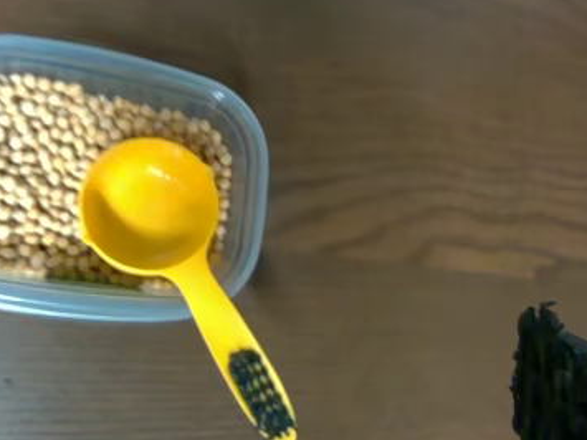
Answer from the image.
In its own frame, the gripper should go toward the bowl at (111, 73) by 6 centimetres left and 2 centimetres up.
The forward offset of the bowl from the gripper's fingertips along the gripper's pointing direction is 18 centimetres.
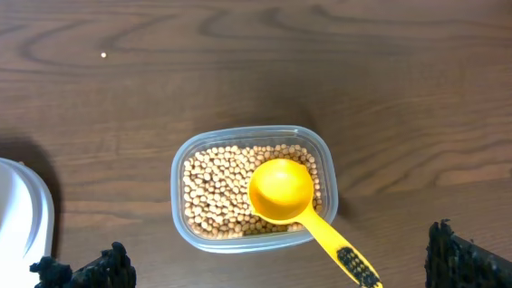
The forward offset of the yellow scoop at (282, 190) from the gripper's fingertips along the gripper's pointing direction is 18 centimetres.
